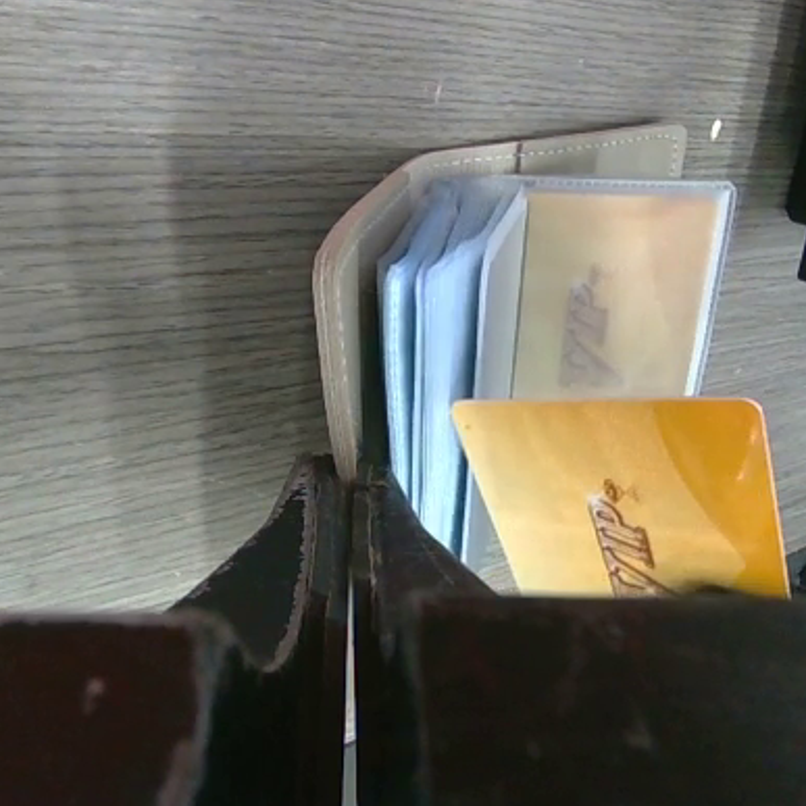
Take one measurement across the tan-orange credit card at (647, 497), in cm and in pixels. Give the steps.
Actual size ≈ 4.9 cm
Opposite edges: (484, 497), (775, 497)
Size in the image = 775 - 484 = 291 px
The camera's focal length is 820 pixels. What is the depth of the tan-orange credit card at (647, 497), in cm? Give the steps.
Depth = focal length × actual size / size in the image = 820 × 4.9 / 291 = 13.8 cm
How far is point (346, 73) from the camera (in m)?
0.166
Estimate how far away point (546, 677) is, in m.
0.032
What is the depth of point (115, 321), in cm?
16.0
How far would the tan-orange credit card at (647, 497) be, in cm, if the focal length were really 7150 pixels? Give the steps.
Depth = focal length × actual size / size in the image = 7150 × 4.9 / 291 = 120.4 cm
